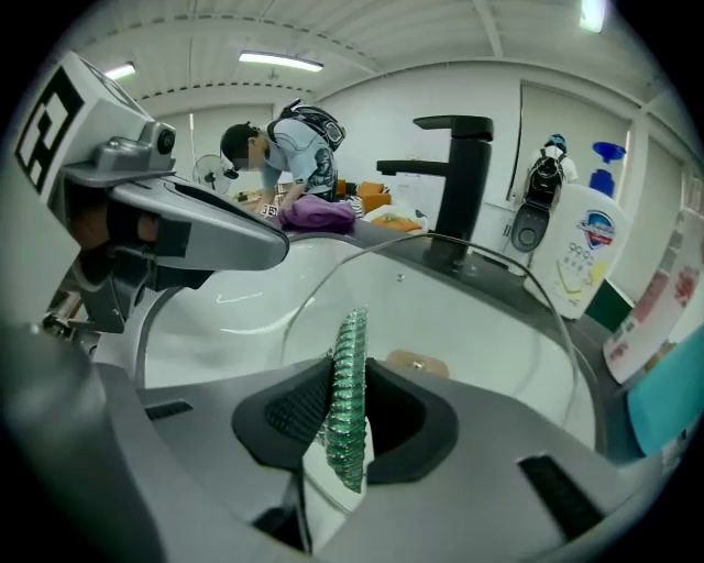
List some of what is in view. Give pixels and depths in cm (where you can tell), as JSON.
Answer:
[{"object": "brush", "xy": [350, 385]}, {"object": "black faucet", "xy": [468, 177], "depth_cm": 14.6}, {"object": "lid", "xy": [472, 320]}]

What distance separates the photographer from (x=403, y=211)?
84.84 inches

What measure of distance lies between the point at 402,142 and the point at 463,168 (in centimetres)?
296.6

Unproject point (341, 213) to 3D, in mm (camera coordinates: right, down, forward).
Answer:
(-19, -122, 301)

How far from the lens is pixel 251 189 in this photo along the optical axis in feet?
10.612

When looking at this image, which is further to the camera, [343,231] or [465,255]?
[343,231]

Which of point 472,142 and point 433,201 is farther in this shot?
point 433,201

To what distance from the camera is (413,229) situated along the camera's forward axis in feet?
6.079

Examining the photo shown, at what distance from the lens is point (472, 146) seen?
0.416ft

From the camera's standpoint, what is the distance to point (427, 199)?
2.327m

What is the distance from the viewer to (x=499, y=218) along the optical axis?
1.385 m

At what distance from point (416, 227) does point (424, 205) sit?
0.853 m

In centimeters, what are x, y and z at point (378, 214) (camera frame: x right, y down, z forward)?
(37.3, -87.5, 217.8)

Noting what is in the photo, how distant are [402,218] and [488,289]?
2.096m

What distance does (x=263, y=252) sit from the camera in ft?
0.302

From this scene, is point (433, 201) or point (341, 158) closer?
point (433, 201)

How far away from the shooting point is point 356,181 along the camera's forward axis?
3125mm

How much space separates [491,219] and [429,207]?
41.77 inches
